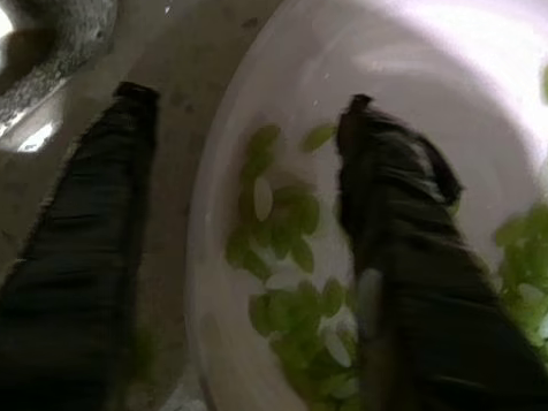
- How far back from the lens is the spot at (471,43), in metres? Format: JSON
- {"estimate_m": 0.165}
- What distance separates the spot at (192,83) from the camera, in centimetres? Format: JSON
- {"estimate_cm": 16.4}
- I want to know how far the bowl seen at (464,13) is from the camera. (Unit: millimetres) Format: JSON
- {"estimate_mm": 163}
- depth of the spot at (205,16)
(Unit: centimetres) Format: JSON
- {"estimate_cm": 16.2}
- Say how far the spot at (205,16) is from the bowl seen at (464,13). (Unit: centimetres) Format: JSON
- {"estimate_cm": 5.4}
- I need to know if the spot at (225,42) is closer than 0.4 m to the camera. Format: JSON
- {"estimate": true}
